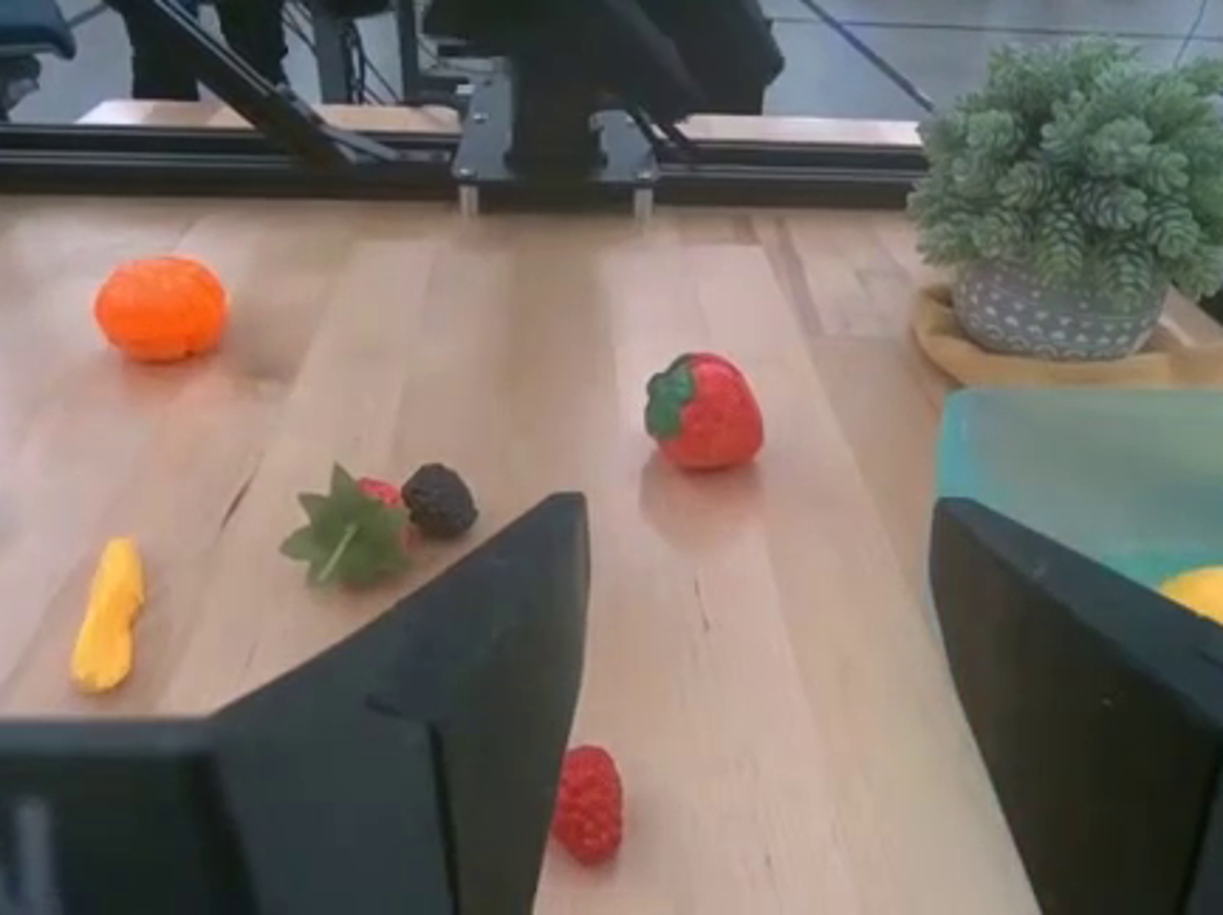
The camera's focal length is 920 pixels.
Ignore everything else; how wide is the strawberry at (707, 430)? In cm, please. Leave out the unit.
4.4
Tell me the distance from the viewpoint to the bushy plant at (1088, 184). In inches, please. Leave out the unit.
14.3
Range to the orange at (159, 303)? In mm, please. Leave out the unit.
393
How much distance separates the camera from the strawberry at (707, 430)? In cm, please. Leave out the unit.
35.0
